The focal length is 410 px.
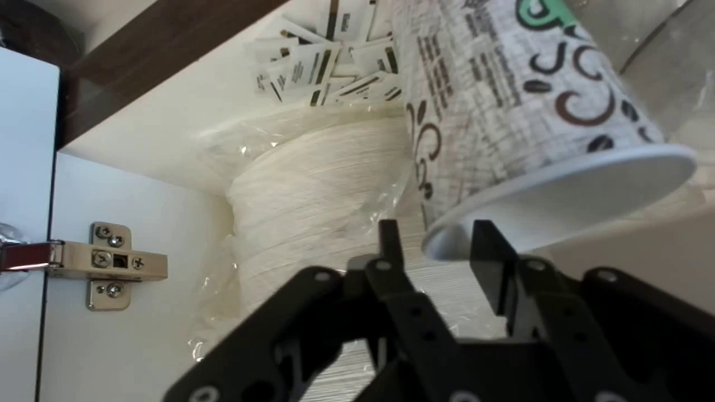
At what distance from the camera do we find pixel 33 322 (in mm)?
209

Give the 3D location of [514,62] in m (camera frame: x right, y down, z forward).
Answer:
(0.046, -0.042, 0.123)

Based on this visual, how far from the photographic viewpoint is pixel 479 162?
120 mm

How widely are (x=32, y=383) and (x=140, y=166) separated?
142mm

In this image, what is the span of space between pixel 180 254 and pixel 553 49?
0.275 m

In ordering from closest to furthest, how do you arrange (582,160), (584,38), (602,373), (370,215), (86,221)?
(602,373) < (582,160) < (584,38) < (370,215) < (86,221)

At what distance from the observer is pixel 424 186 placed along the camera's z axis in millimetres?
140

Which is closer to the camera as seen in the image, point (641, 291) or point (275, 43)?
point (641, 291)

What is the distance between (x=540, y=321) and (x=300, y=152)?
192 millimetres

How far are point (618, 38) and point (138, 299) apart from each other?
30.0 centimetres

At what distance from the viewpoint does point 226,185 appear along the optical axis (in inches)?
12.47

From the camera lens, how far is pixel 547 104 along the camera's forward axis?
0.374 feet

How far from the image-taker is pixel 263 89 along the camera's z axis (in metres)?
0.226

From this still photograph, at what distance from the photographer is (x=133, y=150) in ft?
0.872

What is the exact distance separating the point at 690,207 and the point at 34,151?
0.437 metres

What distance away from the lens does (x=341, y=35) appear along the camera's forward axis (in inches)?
7.77

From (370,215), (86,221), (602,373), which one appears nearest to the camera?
(602,373)

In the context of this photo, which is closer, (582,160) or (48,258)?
(582,160)

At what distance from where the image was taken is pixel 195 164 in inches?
11.68

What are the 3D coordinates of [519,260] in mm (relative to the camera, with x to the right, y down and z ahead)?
(51, 18, 129)

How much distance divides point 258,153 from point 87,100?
0.103m

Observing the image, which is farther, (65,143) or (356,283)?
(65,143)

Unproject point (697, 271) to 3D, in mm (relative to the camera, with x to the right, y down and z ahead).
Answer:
(266, 54, 323)
